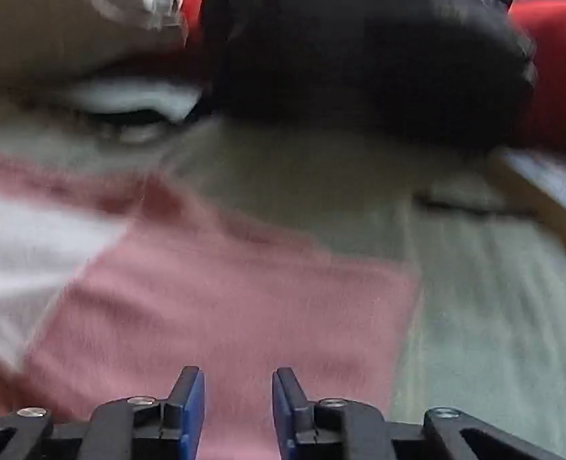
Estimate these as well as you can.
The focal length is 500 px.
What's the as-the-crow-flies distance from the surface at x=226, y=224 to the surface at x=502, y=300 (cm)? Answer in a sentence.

The segment joining the surface at x=226, y=224 and the surface at x=502, y=300 has a length of 18.4 centimeters.

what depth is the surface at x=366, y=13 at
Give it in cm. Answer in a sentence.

The depth of the surface at x=366, y=13 is 40.3 centimeters.

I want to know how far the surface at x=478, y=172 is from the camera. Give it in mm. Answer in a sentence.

The surface at x=478, y=172 sits 500 millimeters from the camera.

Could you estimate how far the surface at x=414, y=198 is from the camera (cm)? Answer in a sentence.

The distance from the camera to the surface at x=414, y=198 is 40.8 centimeters.

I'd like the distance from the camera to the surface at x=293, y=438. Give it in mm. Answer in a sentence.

The surface at x=293, y=438 has a depth from the camera of 93 millimeters.

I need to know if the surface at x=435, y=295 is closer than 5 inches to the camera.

No

